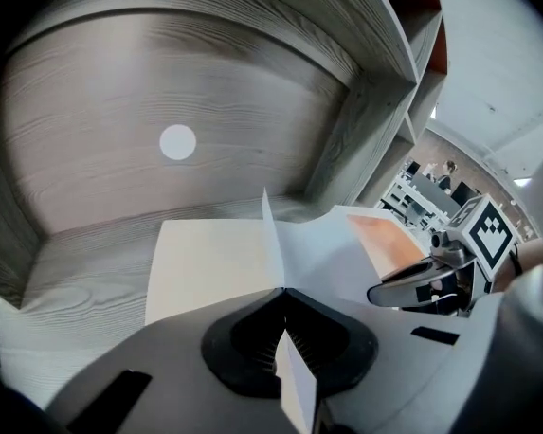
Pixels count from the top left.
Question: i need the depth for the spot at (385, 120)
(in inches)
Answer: About 7.3 inches.

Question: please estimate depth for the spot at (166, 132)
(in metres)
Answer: About 0.151 metres.

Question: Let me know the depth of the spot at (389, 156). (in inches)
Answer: About 14.3 inches.

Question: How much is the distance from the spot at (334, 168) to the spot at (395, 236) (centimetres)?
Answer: About 24.1 centimetres.

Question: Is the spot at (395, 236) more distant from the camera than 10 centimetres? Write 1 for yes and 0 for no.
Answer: 1

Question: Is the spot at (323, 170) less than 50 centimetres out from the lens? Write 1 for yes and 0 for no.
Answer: 1

